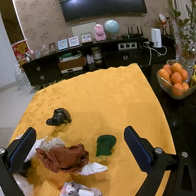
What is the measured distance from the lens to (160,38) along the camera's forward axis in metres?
1.052

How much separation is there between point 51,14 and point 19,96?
1393mm

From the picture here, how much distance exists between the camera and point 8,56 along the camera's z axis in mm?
1440

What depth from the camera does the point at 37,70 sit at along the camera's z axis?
1.258 metres

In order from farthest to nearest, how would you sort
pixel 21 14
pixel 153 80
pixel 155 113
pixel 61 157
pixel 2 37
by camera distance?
1. pixel 2 37
2. pixel 21 14
3. pixel 153 80
4. pixel 155 113
5. pixel 61 157

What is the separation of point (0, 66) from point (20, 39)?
2.838 ft

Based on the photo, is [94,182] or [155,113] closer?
[94,182]

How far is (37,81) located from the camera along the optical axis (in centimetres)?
134.9

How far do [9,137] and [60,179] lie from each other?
99.1cm

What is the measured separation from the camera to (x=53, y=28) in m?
1.313

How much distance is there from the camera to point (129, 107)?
0.349 meters

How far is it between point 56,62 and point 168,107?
130.0cm

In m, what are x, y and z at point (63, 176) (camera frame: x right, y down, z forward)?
(-0.068, 0.175, 0.187)

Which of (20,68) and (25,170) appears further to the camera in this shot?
(20,68)

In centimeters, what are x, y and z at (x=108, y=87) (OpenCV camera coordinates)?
(4.4, -4.6, 46.3)

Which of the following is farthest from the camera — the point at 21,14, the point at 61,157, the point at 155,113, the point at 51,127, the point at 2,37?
the point at 2,37

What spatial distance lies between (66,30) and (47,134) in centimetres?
157.8

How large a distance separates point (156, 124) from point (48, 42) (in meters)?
1.767

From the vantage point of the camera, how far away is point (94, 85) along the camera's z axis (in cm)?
49.4

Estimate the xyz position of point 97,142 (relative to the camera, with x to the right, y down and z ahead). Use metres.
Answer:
(0.001, 0.105, 0.246)

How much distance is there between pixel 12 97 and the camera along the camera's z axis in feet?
4.671

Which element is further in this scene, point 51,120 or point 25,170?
point 51,120

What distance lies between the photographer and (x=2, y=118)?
101.3 cm
